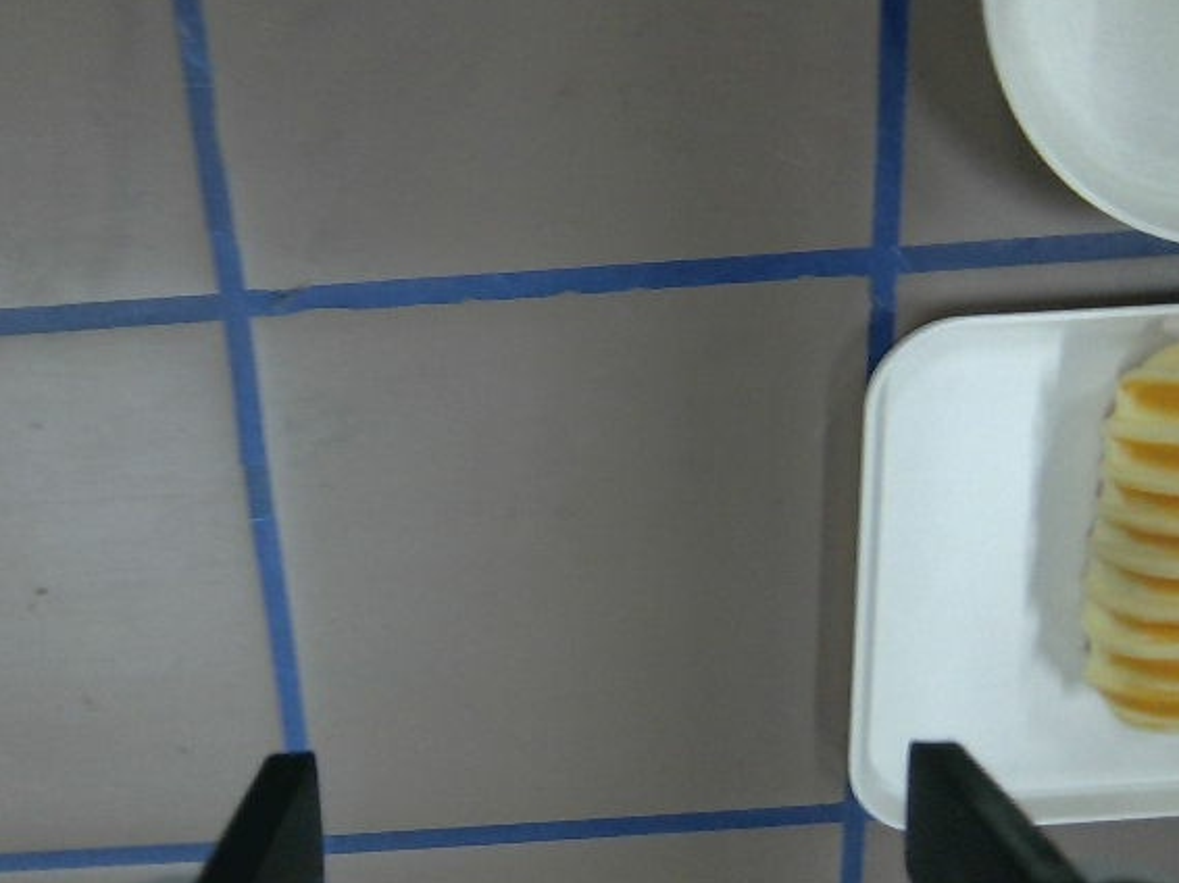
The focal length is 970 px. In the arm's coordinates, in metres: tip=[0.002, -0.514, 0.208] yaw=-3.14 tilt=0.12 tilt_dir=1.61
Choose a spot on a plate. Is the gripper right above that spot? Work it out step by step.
Plate: pixel (986, 409)
Where the gripper would land: (564, 440)
Offset right in the image ≈ 0.161 m
Offset up in the image ≈ 0.009 m
Image right, in the arm's axes = (cos(yaw), sin(yaw)) = (cos(-3.14), sin(-3.14)) = (-1.000, -0.002)
Image up, in the arm's axes = (-sin(yaw), cos(yaw)) = (0.002, -1.000)
Move = offset right * image right + offset up * image up = 0.161 * (-1.000, -0.002) + 0.009 * (0.002, -1.000) = (-0.161, -0.009) m
Goal = tip + move = (0.002, -0.514) + (-0.161, -0.009) = (-0.159, -0.523) m
Distance to move = sqrt((-0.161)^2 + (-0.009)^2) = 0.161 m
Lined up (within 0.02 m)? 0.161 >= 0.02, so no
